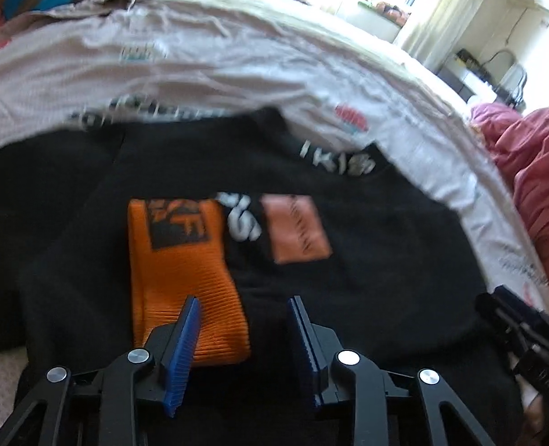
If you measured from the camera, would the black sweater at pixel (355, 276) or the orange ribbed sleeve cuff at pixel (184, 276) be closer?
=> The orange ribbed sleeve cuff.
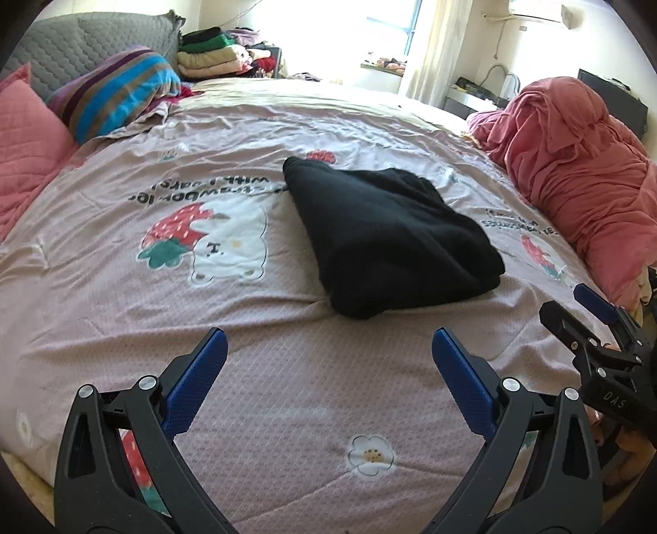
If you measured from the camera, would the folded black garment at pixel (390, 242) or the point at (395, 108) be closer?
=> The folded black garment at pixel (390, 242).
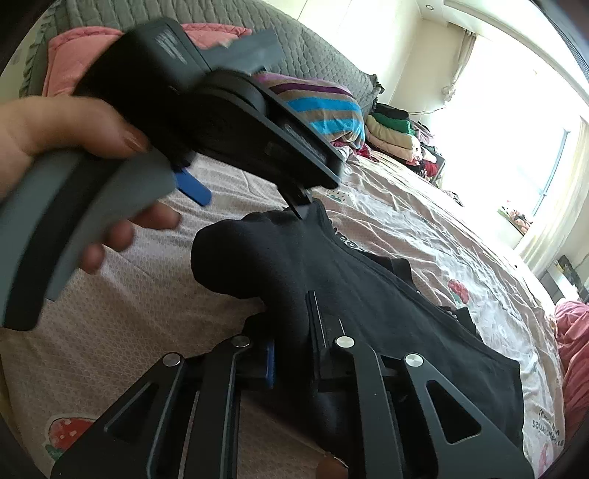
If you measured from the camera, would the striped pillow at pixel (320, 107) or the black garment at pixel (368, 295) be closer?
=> The black garment.
